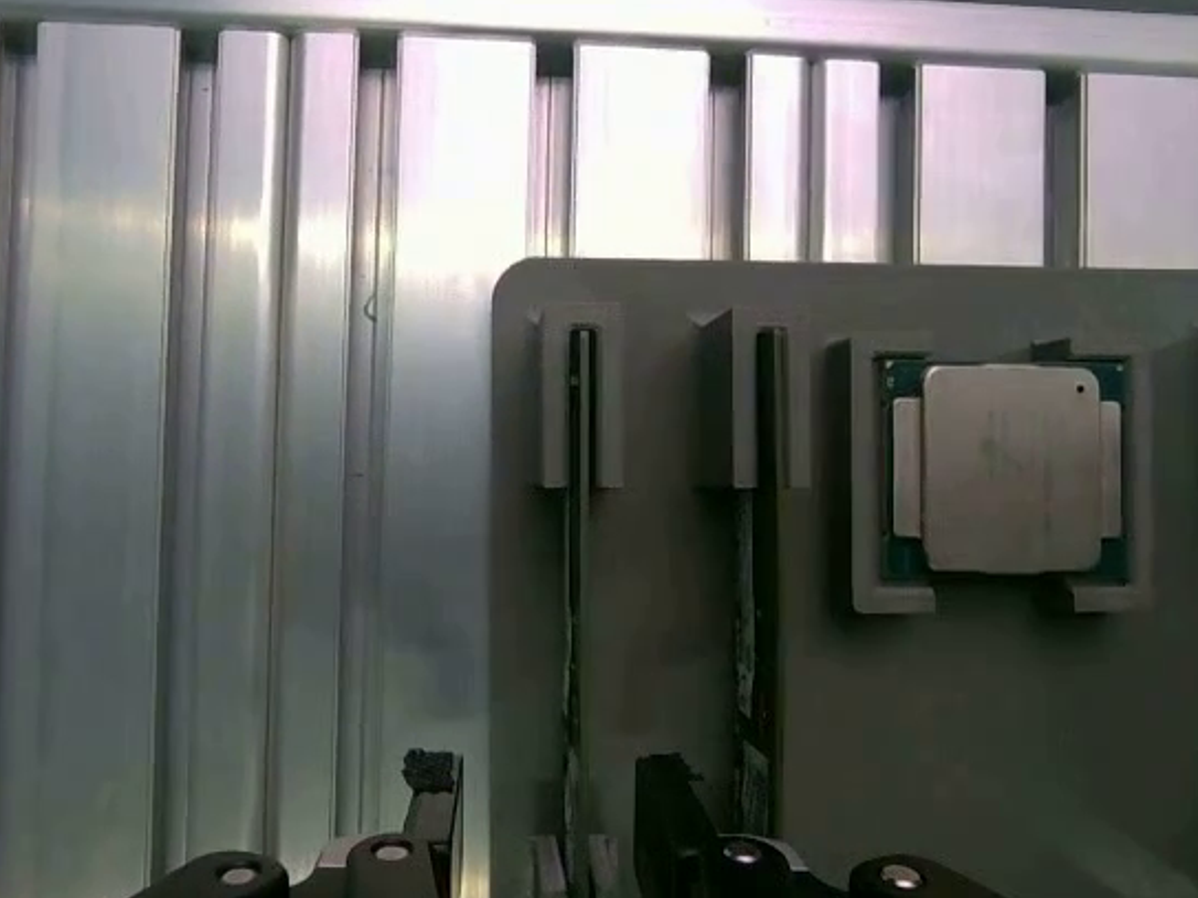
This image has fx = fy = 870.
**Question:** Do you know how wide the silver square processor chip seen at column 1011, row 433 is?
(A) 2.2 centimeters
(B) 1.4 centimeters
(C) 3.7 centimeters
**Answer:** (C)

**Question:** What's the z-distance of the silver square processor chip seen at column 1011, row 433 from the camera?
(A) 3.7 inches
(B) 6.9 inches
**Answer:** (B)

